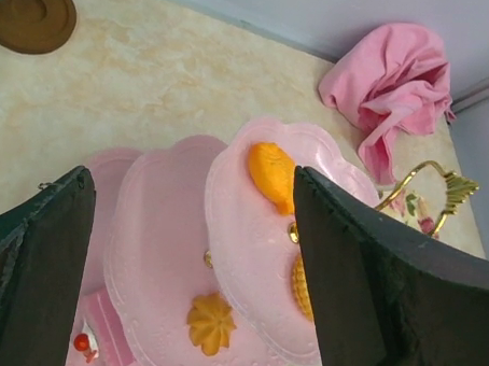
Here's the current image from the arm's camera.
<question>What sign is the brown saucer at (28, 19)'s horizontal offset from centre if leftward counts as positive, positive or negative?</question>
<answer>positive</answer>
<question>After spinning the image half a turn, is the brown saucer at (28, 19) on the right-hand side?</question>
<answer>yes</answer>
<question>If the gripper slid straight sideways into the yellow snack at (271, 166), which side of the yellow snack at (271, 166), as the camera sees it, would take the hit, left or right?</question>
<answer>left</answer>
